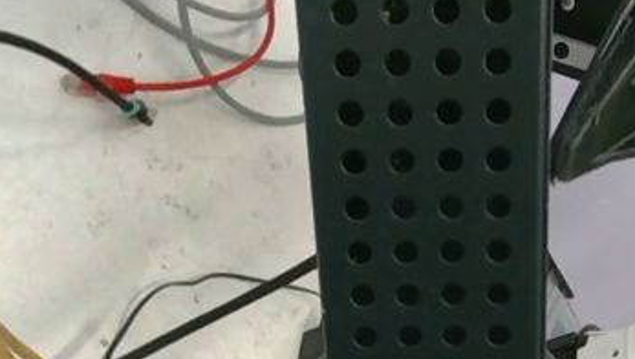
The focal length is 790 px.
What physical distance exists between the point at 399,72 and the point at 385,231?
0.017 meters

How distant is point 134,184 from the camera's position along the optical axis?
0.573 meters

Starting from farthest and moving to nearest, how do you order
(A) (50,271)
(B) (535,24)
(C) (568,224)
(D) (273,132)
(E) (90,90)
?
(C) (568,224) → (D) (273,132) → (E) (90,90) → (A) (50,271) → (B) (535,24)

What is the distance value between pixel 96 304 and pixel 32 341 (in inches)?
1.85

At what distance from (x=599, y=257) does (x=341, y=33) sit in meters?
0.902

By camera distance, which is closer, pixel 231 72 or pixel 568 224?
pixel 231 72

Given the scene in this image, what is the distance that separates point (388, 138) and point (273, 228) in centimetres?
56.8

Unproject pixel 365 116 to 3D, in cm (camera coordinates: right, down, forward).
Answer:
(0.5, -0.6, 8.3)

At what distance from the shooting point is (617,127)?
0.226 metres

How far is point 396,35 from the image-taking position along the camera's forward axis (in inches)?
3.15

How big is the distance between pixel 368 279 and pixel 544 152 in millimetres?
23

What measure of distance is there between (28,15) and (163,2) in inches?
4.63

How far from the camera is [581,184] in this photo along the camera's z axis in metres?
0.886

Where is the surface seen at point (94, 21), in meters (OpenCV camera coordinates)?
(-0.150, -0.108, 0.607)

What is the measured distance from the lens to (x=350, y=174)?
85 mm

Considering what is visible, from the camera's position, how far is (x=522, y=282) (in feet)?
0.275

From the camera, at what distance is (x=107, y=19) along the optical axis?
0.617 metres

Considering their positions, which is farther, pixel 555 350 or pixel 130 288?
pixel 555 350

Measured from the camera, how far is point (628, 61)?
0.213 metres

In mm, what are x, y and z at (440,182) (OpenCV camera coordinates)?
(13, 0, 83)

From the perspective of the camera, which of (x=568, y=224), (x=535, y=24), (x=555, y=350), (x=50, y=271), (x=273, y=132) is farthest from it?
(x=568, y=224)

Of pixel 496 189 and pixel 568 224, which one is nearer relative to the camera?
pixel 496 189

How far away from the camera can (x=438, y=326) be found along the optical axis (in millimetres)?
86
